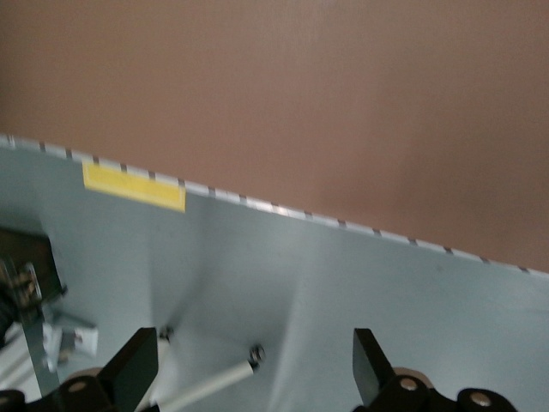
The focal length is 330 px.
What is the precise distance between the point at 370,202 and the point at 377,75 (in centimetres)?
12.5

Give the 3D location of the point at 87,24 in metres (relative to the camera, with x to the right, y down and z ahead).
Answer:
(-0.197, -0.192, 0.342)

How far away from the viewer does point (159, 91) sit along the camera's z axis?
35.2cm

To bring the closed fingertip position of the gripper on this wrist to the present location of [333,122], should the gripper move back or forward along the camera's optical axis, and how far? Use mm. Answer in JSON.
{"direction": "forward", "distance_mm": 160}

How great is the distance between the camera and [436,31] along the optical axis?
0.910 ft

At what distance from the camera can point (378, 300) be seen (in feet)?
3.579

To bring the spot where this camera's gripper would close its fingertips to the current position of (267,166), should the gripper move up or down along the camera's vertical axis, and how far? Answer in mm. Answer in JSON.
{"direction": "up", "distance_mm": 108}

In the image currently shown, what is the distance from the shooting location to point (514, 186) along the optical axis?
1.015 feet

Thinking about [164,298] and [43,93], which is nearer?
[43,93]

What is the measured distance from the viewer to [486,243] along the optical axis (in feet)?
1.101

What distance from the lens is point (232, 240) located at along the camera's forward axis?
1137 millimetres

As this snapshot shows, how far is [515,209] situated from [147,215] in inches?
43.01

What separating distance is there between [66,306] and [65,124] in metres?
1.398

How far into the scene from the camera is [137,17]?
1.076 ft

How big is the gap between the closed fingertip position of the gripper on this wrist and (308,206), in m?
0.217

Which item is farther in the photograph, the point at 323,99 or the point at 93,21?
the point at 93,21

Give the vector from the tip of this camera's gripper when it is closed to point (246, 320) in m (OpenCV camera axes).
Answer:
(-0.107, 0.361, 1.106)

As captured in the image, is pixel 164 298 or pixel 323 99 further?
pixel 164 298

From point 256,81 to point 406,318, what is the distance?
3.309 ft

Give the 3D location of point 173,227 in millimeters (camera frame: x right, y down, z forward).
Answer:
(-365, 64, 1172)

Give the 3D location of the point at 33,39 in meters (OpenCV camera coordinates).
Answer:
(-0.267, -0.186, 0.362)

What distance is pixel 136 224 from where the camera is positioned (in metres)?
1.198

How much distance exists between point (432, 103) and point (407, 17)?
0.248 ft

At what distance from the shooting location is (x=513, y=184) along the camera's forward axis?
0.309 metres

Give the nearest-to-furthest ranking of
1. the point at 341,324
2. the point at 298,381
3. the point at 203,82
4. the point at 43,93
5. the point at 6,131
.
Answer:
the point at 203,82 < the point at 43,93 < the point at 6,131 < the point at 341,324 < the point at 298,381

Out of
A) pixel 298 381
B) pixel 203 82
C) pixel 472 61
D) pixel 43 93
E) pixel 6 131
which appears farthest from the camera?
pixel 298 381

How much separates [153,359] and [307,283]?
1.016 m
